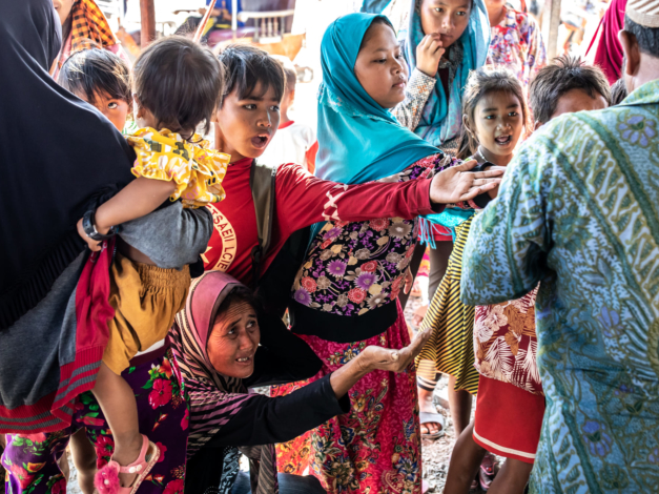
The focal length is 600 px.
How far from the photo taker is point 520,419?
1.87m

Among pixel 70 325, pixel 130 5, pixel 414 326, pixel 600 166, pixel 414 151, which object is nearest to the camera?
pixel 600 166

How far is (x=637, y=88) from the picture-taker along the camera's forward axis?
1083 mm

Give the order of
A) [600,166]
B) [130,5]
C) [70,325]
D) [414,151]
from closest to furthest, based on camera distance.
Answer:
[600,166], [70,325], [414,151], [130,5]

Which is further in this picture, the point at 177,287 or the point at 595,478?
the point at 177,287

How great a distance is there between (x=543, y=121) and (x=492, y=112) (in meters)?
0.33

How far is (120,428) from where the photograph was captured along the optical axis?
1.45 metres

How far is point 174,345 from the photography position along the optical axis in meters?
2.01

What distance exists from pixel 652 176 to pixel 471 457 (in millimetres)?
1410

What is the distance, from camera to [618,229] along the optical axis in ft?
3.43

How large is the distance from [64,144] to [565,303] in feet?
3.72

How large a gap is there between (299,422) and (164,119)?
2.91 feet

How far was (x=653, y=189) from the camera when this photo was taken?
103cm

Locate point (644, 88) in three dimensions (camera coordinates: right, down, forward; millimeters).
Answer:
(555, -278, 1057)

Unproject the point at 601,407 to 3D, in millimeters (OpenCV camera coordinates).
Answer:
(500, 294, 1103)

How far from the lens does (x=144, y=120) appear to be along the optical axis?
154 centimetres

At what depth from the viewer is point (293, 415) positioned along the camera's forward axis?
168cm

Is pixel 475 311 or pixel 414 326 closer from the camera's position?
pixel 475 311

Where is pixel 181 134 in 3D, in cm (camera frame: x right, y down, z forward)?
(-38, -29, 152)

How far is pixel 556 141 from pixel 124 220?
93 centimetres

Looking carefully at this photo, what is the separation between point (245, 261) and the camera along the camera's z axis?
2.07 meters

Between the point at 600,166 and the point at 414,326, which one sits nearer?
the point at 600,166

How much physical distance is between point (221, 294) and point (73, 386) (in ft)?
1.96
